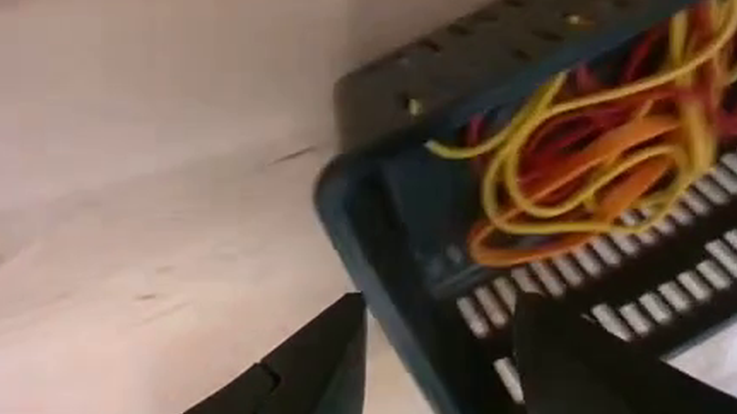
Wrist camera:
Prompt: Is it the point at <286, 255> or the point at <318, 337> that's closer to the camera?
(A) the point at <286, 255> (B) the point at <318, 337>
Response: B

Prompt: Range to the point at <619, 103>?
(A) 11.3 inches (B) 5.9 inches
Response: B

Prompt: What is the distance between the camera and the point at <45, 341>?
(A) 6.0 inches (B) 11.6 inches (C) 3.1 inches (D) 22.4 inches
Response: A

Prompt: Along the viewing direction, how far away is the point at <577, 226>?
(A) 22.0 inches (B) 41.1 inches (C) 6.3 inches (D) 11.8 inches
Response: C

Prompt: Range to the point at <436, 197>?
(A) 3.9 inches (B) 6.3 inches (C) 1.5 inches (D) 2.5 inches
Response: B

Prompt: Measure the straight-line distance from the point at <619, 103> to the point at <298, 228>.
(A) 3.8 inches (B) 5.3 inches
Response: A

